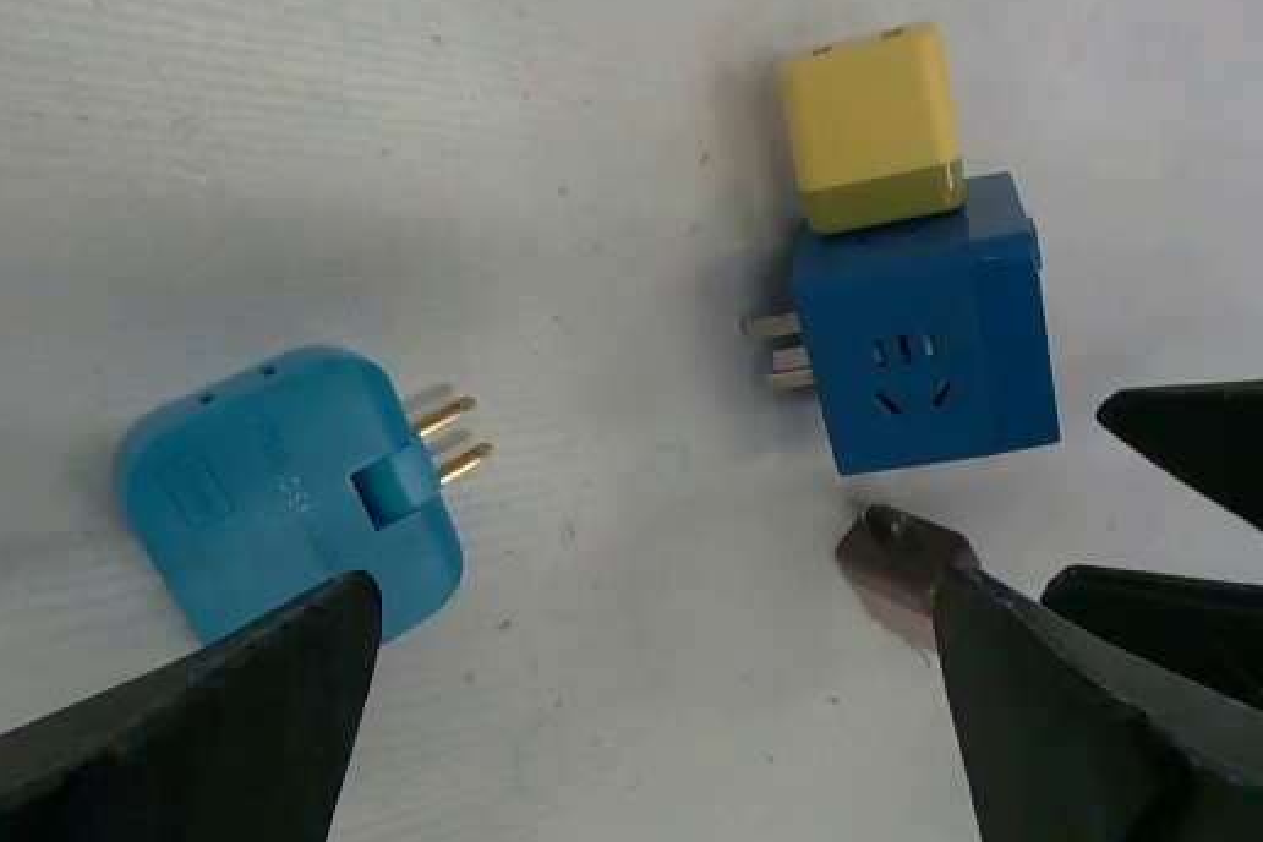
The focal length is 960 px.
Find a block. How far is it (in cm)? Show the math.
Position in the image: (867, 101)
Endpoints: (855, 40), (891, 220)
Size in pixels = sqrt((891 - 855)**2 + (220 - 40)**2) = 184 px
Physical size ~ 4.5 cm
Depth = focal length * physical size / size in pixels = 960 * 4.5 / 184 = 23.5 cm
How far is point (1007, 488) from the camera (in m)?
0.38
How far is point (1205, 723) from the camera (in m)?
0.09
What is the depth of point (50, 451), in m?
0.18
